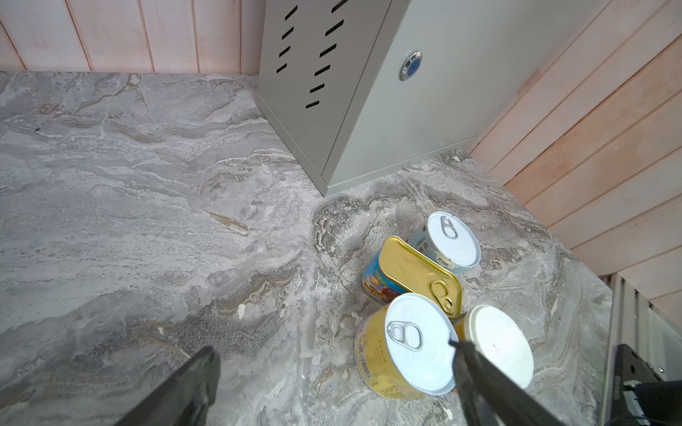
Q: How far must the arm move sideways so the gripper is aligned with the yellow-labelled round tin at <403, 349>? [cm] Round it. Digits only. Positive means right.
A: 6
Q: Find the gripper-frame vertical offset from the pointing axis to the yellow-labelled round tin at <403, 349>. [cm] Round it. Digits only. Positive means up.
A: -9
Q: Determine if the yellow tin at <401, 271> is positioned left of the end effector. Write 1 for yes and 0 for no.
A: 0
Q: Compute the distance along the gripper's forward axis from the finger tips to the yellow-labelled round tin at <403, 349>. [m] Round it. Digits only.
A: 0.07
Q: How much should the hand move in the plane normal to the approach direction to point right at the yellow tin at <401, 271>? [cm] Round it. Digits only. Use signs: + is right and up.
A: (7, -7)
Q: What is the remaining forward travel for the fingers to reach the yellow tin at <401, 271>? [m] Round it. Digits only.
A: 0.14
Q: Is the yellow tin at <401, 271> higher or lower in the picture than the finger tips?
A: higher
